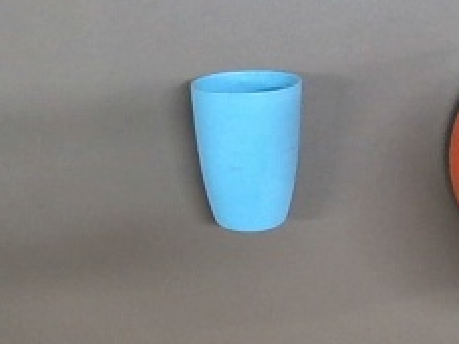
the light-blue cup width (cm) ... 6.8
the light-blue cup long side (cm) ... 12.0
